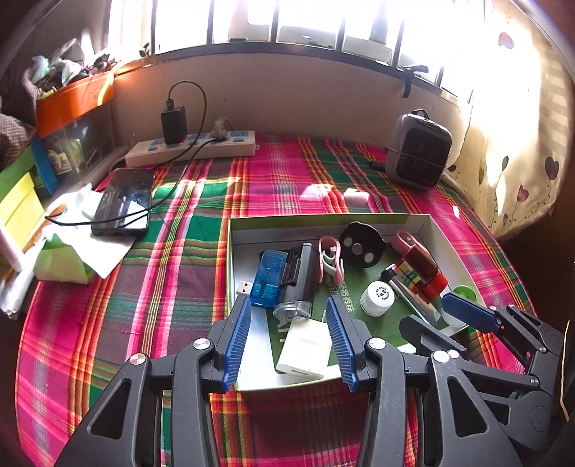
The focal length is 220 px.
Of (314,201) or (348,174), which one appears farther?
(348,174)

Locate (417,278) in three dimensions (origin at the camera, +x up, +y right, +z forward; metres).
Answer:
(-0.034, 0.127, 0.188)

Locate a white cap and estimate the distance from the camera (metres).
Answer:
[377, 298], 0.169 metres

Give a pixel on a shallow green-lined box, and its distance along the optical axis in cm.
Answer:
[244,230], 20.8 cm

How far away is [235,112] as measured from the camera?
1.360 feet

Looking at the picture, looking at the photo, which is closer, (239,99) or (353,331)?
(353,331)

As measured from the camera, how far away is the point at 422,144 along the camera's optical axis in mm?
295

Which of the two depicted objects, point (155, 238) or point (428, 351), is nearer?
point (428, 351)

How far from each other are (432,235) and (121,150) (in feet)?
2.109

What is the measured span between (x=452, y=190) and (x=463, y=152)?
0.149 m

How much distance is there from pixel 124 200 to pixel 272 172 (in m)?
0.220

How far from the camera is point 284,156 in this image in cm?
37.8

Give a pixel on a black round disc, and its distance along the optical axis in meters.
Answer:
(361,248), 0.202 meters

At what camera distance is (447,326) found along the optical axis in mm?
171

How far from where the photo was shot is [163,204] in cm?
25.6

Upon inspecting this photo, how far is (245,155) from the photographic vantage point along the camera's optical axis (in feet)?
1.194

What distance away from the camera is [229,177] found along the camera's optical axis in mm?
305

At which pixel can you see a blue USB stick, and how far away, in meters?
(268, 278), 0.178 meters

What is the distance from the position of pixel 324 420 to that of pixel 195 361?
11.4 centimetres

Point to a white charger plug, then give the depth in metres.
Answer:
(306,350), 0.135 metres

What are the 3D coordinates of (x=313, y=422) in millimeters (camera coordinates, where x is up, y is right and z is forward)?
(-125, 19, 117)

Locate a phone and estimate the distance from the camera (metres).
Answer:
(124, 203), 0.223 metres

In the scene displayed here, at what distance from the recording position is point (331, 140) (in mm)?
468
